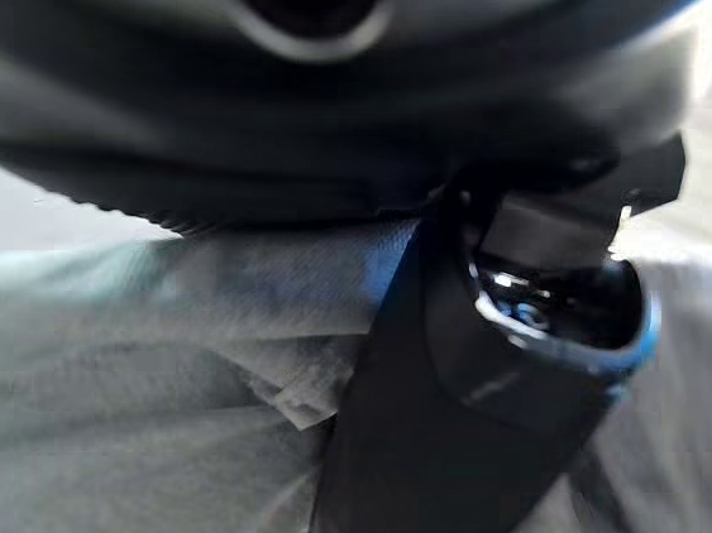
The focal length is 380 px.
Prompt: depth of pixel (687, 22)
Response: Looks like 46 mm.

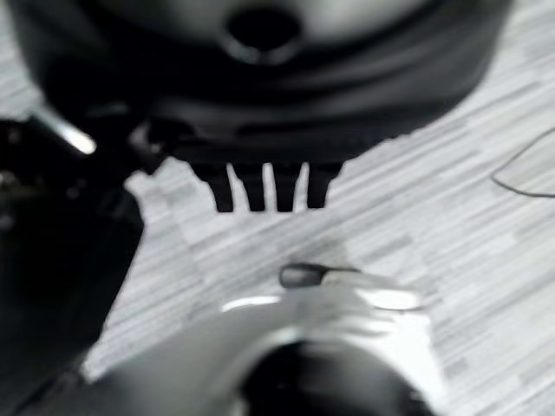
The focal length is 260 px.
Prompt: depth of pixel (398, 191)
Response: Looks like 615 mm.

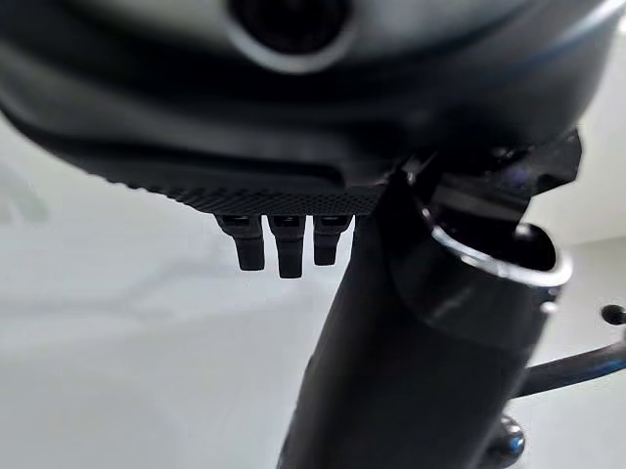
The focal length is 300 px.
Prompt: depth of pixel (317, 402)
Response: Looks like 83 mm.

